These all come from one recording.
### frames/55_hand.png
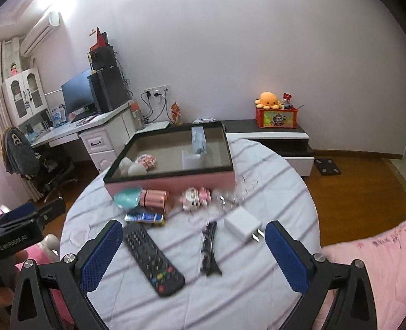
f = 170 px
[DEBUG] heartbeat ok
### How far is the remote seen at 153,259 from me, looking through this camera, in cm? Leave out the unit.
21.9

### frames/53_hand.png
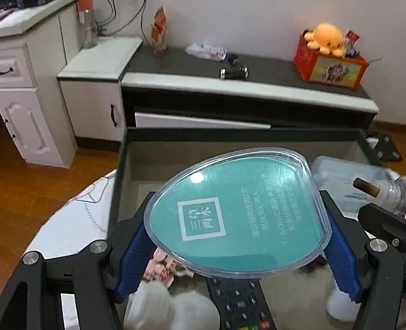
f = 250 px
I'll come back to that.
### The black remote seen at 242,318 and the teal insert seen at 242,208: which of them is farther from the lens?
black remote

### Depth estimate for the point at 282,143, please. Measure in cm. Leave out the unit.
27.8

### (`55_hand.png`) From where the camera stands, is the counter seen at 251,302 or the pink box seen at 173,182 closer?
counter

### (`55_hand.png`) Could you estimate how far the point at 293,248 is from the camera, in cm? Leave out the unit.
7.4

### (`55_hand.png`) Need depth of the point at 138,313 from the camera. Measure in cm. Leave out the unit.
15.0

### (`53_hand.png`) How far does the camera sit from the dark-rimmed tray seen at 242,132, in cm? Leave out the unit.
26.4

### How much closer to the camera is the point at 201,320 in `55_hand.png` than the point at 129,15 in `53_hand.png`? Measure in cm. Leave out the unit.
92.0

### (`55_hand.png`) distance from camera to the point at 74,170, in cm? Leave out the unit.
198.5

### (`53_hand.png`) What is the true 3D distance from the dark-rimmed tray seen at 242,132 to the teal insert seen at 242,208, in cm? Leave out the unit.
18.0

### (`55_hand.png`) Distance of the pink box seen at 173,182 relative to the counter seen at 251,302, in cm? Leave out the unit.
24.9

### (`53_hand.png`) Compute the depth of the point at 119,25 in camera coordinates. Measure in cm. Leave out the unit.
110.2

